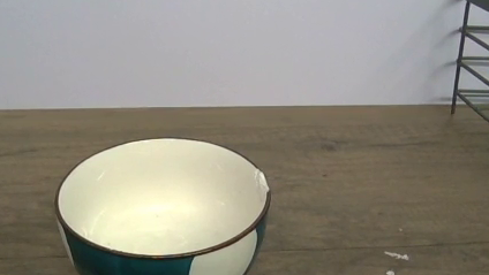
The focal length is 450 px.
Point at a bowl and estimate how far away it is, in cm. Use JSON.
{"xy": [163, 215], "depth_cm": 28.9}
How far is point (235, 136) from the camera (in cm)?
42.6
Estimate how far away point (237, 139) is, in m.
0.422
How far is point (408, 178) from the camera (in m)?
0.365
